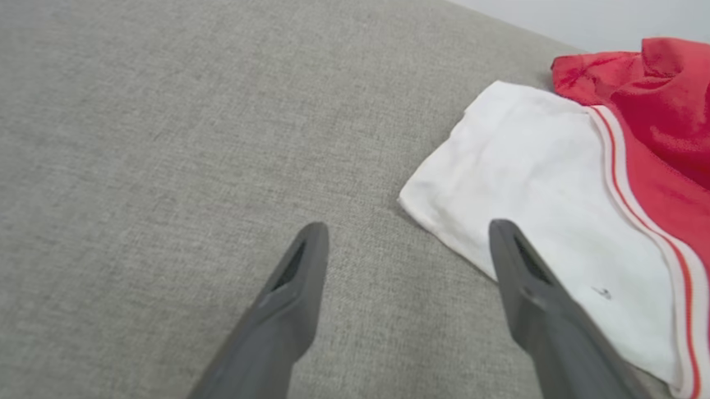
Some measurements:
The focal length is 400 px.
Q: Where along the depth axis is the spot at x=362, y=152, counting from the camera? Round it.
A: About 19 cm
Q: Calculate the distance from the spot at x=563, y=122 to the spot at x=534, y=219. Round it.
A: About 7 cm
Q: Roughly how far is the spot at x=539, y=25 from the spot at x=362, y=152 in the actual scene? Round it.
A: About 47 cm
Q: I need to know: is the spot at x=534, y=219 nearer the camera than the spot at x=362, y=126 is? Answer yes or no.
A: Yes
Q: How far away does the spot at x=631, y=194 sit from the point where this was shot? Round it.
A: About 18 cm
